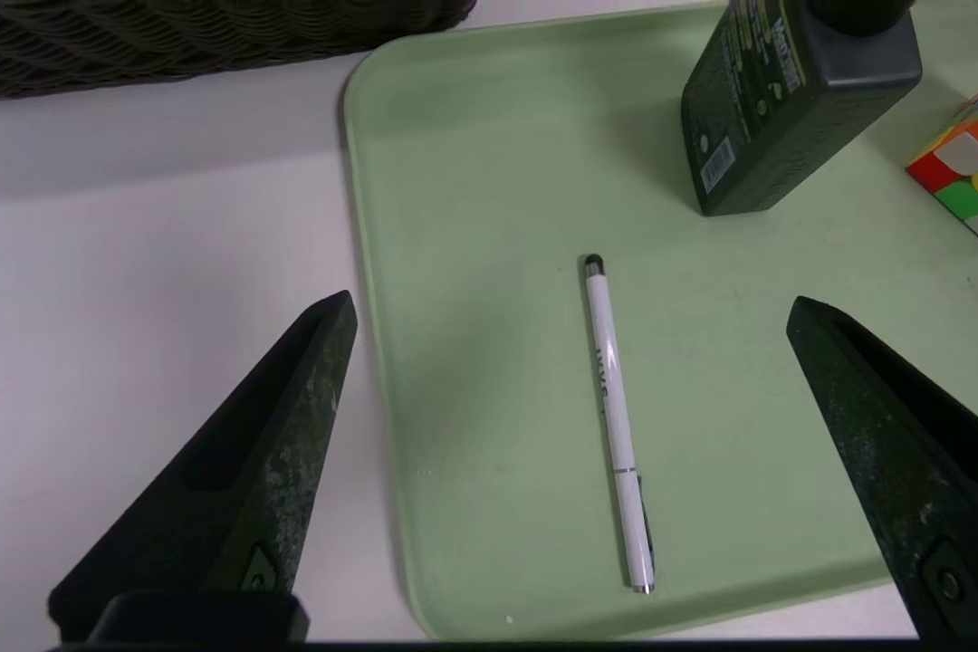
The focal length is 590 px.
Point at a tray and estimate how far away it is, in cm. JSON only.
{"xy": [512, 120], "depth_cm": 27.4}
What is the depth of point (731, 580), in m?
0.236
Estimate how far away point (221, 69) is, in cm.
26.9
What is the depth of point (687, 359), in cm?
25.4
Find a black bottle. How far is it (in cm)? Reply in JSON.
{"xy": [810, 64], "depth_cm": 17.2}
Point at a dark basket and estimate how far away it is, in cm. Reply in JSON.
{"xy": [29, 46], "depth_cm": 22.0}
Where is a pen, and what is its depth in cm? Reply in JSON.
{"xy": [637, 537], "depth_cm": 23.1}
